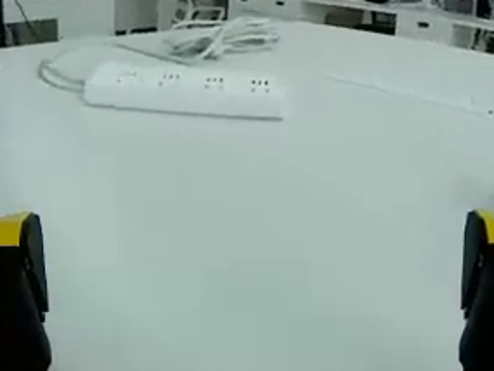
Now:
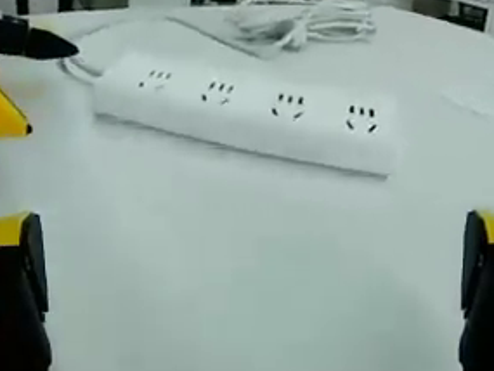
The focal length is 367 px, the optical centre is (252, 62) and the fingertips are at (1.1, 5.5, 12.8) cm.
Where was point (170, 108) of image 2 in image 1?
[139, 94]
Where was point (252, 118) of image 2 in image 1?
[191, 93]
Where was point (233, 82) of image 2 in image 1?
[178, 73]
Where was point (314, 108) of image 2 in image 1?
[229, 84]
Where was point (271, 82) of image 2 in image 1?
[202, 72]
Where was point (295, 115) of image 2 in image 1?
[218, 87]
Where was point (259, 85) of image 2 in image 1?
[193, 75]
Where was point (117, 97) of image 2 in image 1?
[101, 92]
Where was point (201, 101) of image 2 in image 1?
[159, 86]
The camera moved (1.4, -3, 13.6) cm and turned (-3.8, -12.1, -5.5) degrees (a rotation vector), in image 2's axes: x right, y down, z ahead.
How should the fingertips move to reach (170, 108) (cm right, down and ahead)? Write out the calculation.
In image 1: (139, 94)
Lens distortion: too large to triangulate
Depth by eye ≈ 23.0 cm
Right of the camera = (x − centre x) × depth ÷ focal length = (170 − 252) × 23.0 ÷ 367 = -5.1 cm
Down from the camera = (y − centre y) × depth ÷ focal length = (108 − 62) × 23.0 ÷ 367 = 2.9 cm
From the fingertips = (right, down, depth) − fingertips = (-5.1, 2.9, 23.0) − (1.1, 5.5, 12.8) = (-6.2, -2.6, 10.2) cm
Between the fingers? no
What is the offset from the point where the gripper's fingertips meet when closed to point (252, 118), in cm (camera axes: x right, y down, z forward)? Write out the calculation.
In image 1: (191, 93)
Lens distortion: small
Corrected for the turn = (191, 93) rotated by (3.8, 12.1, 5.5) degrees = (268, 66)
Shift in y = 66 − 118 = -52 px
Pixels from centre = 66 − 62 = 4 px
Depth = (focal length × move down − pixels from centre × move ahead) ÷ shift = (367 × (-3) − 4 × 13.6) ÷ (-52) = (-1101 − 54.4) ÷ (-52) = -1155.4 ÷ (-52) = 22.2 cm
Right of the camera = (x − centre x) × depth ÷ focal length = (252 − 252) × 22.2 ÷ 367 = 0.0 cm
Down from the camera = (y − centre y) × depth ÷ focal length = (118 − 62) × 22.2 ÷ 367 = 3.4 cm
From the fingertips = (right, down, depth) − fingertips = (0.0, 3.4, 22.2) − (1.1, 5.5, 12.8) = (-1.1, -2.1, 9.4) cm
Between the fingers? no
